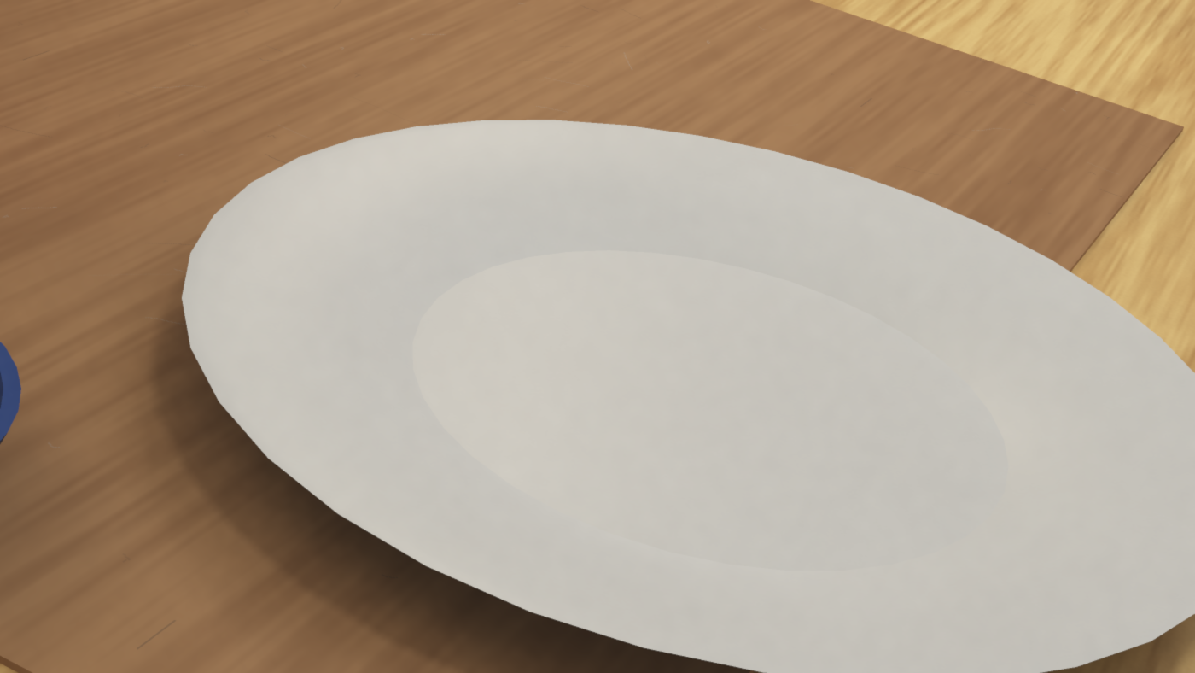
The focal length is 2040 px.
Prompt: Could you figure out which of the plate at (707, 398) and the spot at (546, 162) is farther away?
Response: spot at (546, 162)

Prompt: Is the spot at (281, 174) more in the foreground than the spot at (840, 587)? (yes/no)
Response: No

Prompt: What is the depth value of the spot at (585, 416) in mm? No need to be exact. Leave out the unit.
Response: 424

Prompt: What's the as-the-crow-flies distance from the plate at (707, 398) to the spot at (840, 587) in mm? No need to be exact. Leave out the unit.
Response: 72

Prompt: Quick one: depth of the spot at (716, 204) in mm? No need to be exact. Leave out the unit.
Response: 515

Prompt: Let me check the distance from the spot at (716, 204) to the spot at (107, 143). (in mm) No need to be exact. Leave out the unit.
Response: 152

